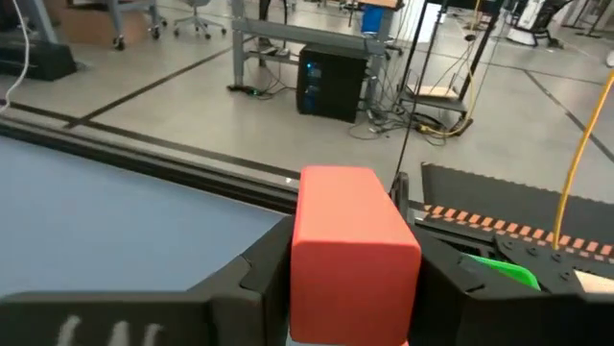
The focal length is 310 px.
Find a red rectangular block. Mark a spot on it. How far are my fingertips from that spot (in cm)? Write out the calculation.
Where the fingertips would meet: pixel (338, 227), depth ≈ 10.9 cm
Red rectangular block: pixel (350, 252), depth ≈ 7.1 cm
Forward = object depth − fingertip depth = 7.1 − 10.9 = -3.8 cm
Right of the fingertips ≈ -0.1 cm
Down from the fingertips ≈ -0.1 cm
Distance = √(forward² + right² + down²) = √((-3.8)² + (-0.1)² + (-0.1)²) = 3.8 cm
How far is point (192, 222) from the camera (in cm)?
28.8
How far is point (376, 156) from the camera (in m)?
2.040
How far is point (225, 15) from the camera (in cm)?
390.0
